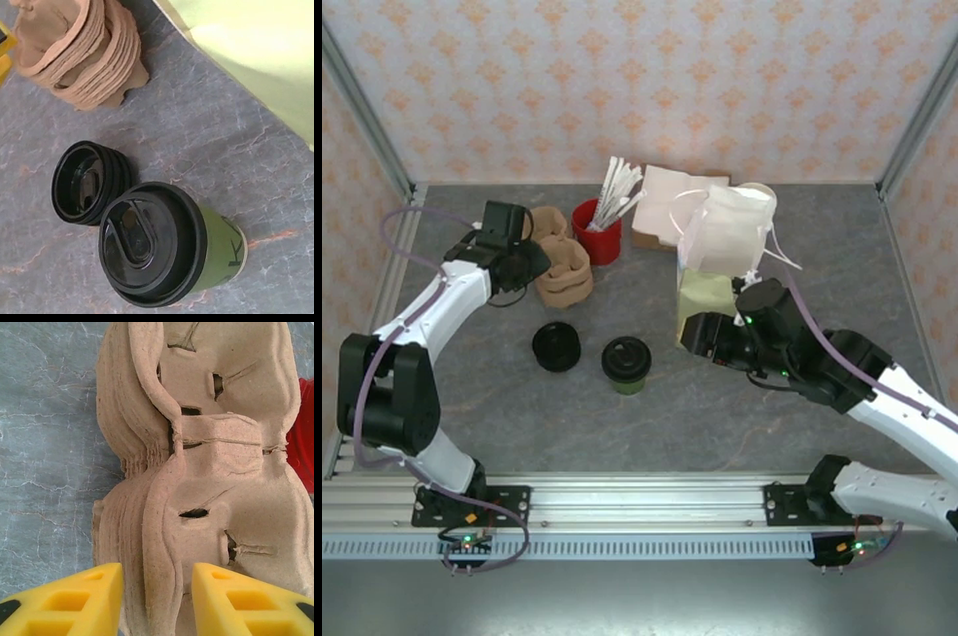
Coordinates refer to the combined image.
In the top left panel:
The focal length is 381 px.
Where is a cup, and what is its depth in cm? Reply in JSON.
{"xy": [154, 242], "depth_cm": 25.6}
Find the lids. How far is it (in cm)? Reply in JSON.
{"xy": [85, 182], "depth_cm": 42.2}
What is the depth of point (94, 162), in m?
0.420
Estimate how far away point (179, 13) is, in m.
0.127
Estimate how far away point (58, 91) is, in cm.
39.6
